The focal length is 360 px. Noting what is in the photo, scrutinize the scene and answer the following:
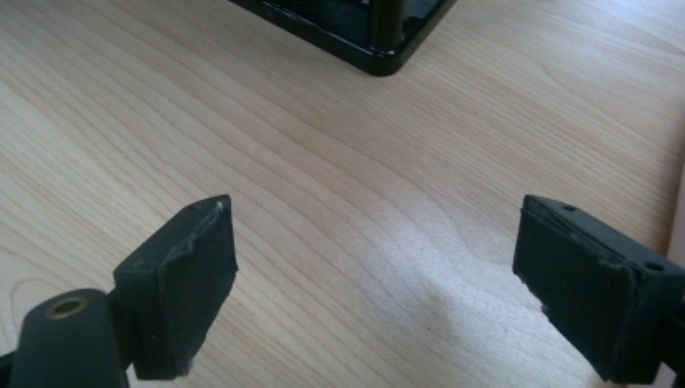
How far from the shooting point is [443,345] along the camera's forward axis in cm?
13.5

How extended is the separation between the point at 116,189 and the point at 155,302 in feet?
0.422

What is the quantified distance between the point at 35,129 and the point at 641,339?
24.6cm

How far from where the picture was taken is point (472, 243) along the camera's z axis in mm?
150

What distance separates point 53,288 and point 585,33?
0.286 meters

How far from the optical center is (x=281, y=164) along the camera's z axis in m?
0.168

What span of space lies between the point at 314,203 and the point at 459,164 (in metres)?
0.069

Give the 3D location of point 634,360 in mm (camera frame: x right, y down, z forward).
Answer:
(53, 30, 65)

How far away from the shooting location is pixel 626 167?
16.1cm

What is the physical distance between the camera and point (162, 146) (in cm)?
17.4

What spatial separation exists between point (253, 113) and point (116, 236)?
3.30 inches

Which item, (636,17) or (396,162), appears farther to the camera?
(636,17)

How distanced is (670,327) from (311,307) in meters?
0.108

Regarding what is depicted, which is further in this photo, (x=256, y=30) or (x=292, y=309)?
(x=256, y=30)

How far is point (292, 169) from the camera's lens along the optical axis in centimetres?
16.6

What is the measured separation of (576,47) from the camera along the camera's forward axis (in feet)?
0.623

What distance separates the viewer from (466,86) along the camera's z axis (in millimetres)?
182

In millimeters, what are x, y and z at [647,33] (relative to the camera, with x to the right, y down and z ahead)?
(165, -86, 192)

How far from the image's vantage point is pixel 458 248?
14.9 cm

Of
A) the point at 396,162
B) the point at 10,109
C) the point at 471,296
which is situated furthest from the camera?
the point at 10,109

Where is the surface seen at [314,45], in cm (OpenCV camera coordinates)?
(-1.5, -8.2, 19.6)

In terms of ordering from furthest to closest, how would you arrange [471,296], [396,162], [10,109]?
[10,109]
[396,162]
[471,296]
